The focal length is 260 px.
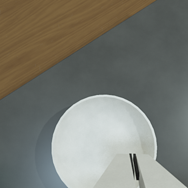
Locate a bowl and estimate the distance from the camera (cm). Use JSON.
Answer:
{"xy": [99, 138], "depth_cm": 39.2}

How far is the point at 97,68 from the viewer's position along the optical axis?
0.427 meters

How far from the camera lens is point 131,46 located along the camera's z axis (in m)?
0.438

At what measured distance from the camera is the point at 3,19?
1.389 metres

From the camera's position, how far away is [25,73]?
1308mm

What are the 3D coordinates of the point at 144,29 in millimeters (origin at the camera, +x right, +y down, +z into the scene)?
(88, -112, 447)

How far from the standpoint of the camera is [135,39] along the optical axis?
1.450ft

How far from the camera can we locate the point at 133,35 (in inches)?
17.47

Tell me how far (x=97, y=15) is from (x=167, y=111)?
109.0 centimetres

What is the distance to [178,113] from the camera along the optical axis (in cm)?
40.7

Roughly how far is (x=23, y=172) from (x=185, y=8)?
1.266 feet

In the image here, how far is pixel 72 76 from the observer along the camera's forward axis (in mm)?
424

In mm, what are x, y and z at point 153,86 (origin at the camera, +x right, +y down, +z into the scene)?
(97, -12, 419)

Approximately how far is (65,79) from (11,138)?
123 millimetres
